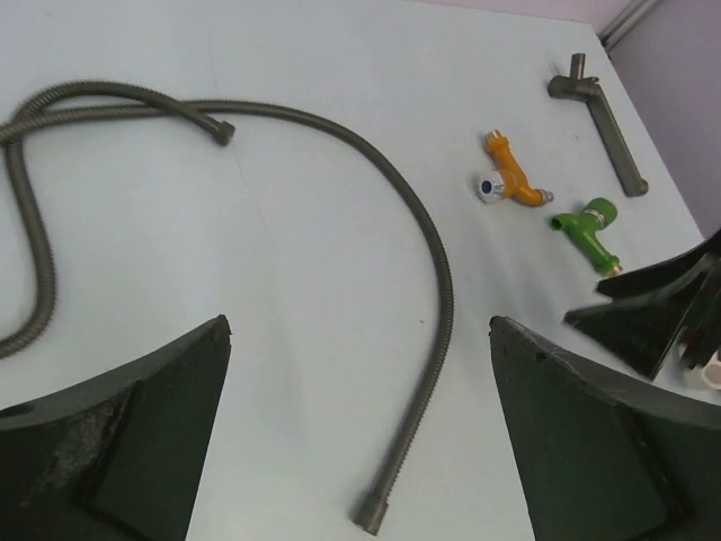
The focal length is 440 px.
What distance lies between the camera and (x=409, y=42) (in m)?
0.590

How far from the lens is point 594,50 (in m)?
0.748

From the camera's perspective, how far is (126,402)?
85mm

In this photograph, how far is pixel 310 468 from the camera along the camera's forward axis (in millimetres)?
362

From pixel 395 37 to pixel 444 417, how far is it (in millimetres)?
482

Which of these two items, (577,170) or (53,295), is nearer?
(53,295)

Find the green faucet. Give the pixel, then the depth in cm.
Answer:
(592, 231), 54.9 cm

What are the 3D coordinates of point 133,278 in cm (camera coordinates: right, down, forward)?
(-19.4, 0.4, 36.7)

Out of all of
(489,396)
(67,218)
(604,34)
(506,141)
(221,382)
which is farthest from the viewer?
(604,34)

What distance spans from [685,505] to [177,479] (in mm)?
104

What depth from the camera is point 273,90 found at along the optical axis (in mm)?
485

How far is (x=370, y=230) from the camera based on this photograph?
0.463 metres

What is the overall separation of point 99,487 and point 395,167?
18.31 inches

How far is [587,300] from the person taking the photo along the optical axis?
1.757 feet

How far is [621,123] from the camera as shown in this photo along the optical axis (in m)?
0.697

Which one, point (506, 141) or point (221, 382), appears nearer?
point (221, 382)

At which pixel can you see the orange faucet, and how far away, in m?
(513, 184), 0.517 m

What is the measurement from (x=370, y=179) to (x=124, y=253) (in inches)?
10.02

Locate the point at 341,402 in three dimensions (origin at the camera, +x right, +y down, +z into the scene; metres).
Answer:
(-0.020, 0.114, 0.390)
